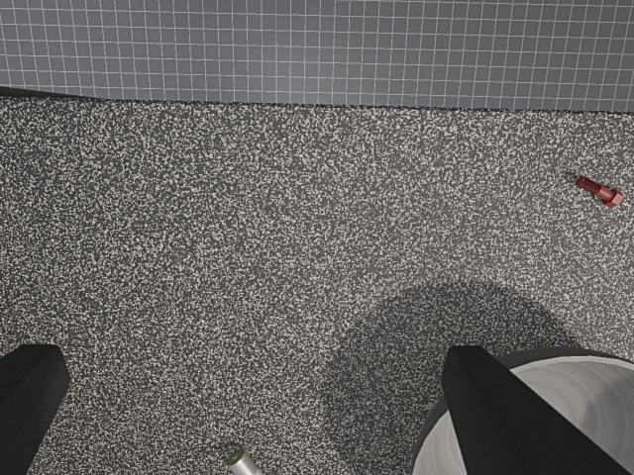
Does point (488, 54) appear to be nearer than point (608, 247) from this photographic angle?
No

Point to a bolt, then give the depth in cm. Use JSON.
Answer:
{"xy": [601, 192], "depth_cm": 24.4}

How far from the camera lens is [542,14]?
2.801ft

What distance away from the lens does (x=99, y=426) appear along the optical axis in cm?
29.7

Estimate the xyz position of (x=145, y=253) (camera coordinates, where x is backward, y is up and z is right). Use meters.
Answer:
(-0.265, -0.010, -0.106)

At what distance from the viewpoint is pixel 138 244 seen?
26.3 centimetres

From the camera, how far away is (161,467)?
0.305 metres

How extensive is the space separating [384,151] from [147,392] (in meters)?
0.222

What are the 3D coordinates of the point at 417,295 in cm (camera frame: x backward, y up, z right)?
(-27.0, -3.6, 6.3)

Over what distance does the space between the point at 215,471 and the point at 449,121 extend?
11.12 inches

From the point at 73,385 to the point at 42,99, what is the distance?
18.4cm

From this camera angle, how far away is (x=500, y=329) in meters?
0.275

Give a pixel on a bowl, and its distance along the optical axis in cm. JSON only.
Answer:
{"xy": [567, 389], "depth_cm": 28.0}

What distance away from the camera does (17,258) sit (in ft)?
0.874

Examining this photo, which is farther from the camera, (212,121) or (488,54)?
(488,54)

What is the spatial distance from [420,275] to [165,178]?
6.48 inches

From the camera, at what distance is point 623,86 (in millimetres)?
886

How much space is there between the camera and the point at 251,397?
0.951 ft

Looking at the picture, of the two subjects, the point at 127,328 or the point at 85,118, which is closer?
the point at 85,118
